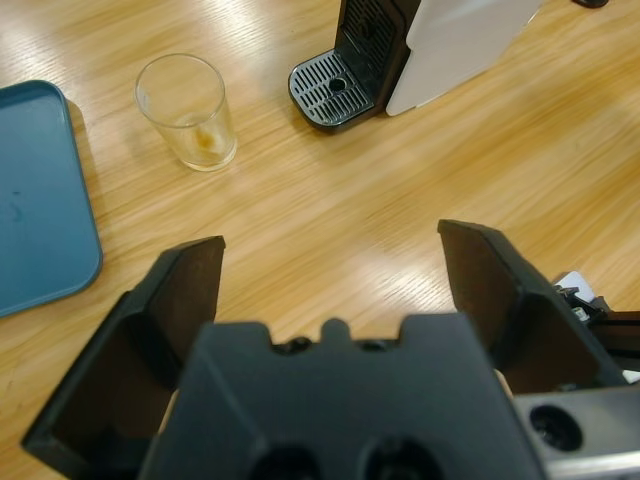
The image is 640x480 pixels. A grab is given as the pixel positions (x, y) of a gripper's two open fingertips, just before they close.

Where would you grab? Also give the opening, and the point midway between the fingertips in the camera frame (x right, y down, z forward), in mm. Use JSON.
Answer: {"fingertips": [[140, 124], [234, 91]], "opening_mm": 90, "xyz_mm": [-128, -140, 274]}

